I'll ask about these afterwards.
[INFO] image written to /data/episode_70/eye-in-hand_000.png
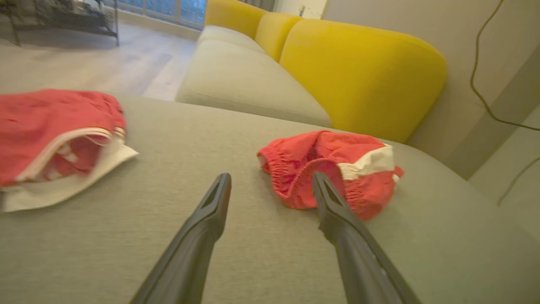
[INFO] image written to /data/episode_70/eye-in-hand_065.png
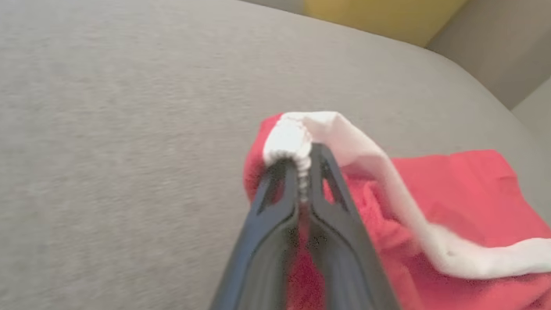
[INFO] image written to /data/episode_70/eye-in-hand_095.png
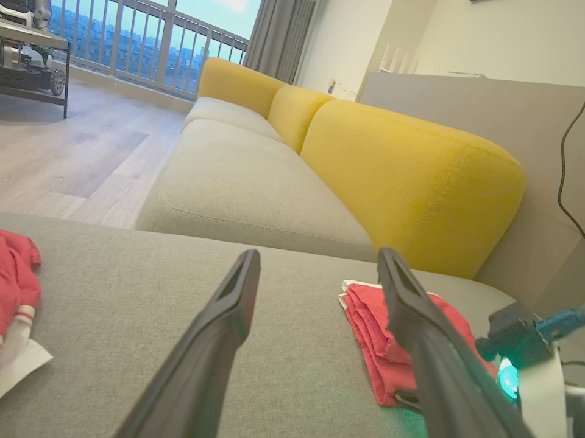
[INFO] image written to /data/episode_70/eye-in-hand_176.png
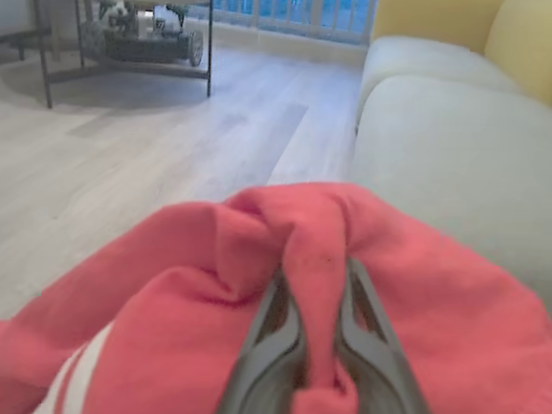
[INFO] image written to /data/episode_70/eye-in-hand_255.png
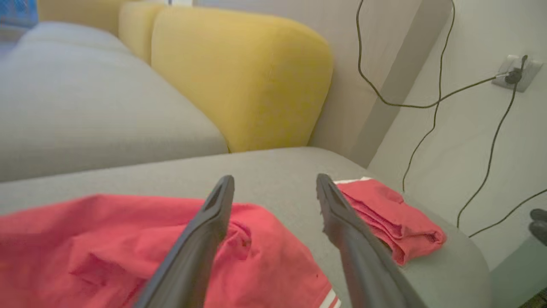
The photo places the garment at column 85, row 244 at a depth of 0.158 meters.
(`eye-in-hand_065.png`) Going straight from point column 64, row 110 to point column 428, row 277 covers 0.191 meters.
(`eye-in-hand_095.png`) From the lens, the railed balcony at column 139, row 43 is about 3.166 meters away.
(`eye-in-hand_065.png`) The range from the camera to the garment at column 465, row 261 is 0.181 meters.
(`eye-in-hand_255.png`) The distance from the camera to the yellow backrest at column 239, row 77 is 0.617 meters.
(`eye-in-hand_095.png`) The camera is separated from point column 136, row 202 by 1.283 meters.
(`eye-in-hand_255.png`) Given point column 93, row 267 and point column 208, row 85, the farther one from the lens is point column 208, row 85.
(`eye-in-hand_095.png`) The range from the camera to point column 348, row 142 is 1.130 meters.
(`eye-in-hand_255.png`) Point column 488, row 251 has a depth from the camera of 0.627 meters.
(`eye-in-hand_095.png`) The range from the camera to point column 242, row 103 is 2.589 meters.
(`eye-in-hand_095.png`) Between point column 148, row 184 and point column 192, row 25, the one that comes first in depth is point column 148, row 184.
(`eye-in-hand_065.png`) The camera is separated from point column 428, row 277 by 0.177 meters.
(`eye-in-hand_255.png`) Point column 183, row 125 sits 0.589 meters from the camera.
